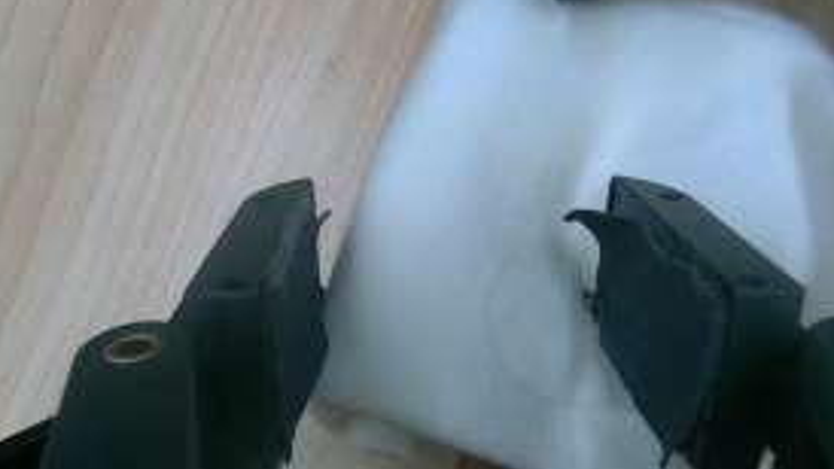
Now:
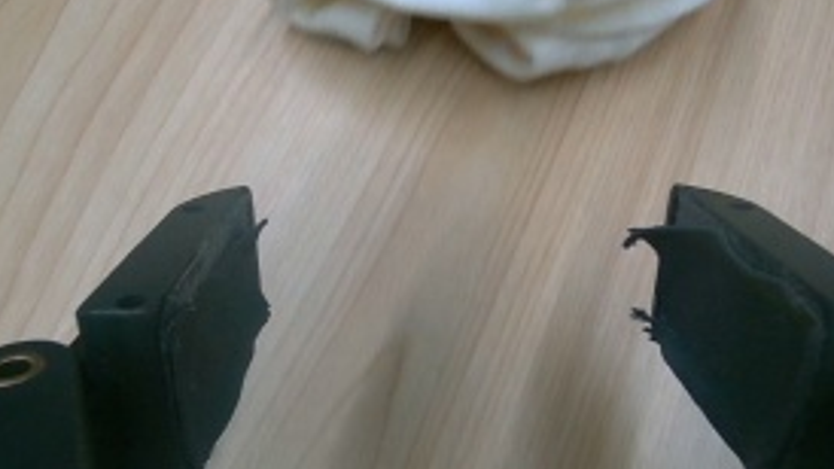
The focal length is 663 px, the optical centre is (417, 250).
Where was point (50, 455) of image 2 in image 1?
on the gripper
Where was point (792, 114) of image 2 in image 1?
hidden
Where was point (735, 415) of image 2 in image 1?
on the gripper
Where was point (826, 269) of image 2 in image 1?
on the gripper
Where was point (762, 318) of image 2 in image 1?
on the gripper
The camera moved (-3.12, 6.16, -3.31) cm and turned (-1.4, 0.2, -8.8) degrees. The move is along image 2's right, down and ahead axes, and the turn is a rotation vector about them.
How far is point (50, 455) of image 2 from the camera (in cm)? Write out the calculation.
Same point in image 1: it moves with the camera, so can't triangulate
Depth by eye ≈ 5.7 cm
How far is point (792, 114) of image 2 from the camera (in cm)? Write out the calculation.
Same point in image 1: hidden, so can't triangulate
Depth by eye ≈ 14.4 cm
